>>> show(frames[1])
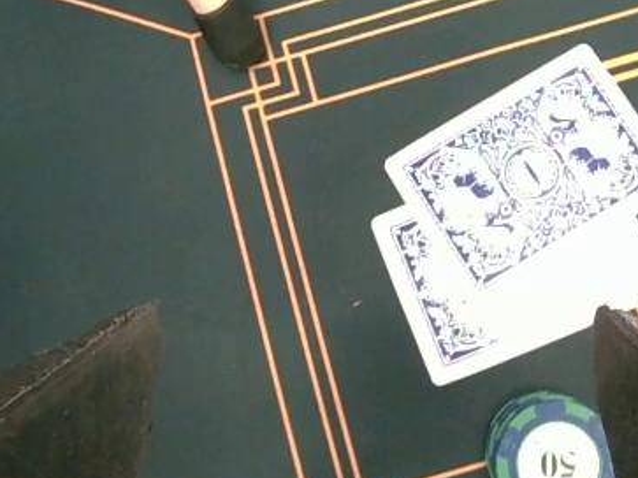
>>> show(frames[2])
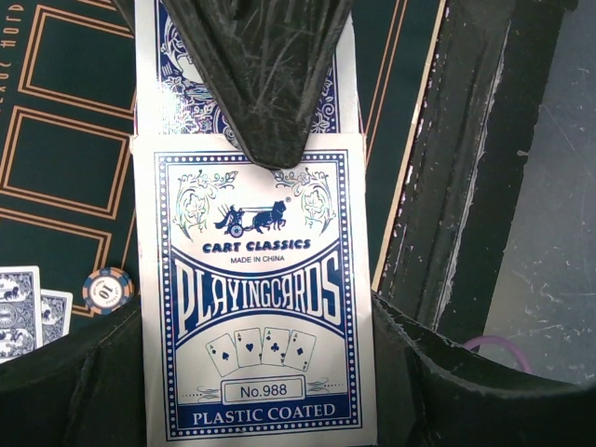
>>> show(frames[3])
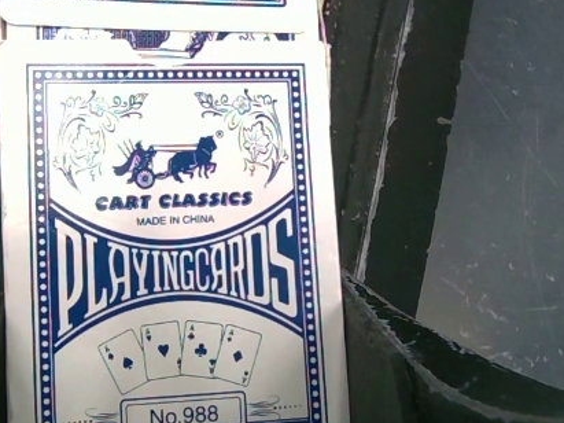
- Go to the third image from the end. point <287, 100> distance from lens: 11.1 in
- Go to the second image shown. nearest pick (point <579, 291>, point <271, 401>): point <271, 401>
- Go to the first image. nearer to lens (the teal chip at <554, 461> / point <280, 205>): the teal chip at <554, 461>
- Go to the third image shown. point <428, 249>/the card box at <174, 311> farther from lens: point <428, 249>
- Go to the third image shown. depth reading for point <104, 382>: 4.2 in
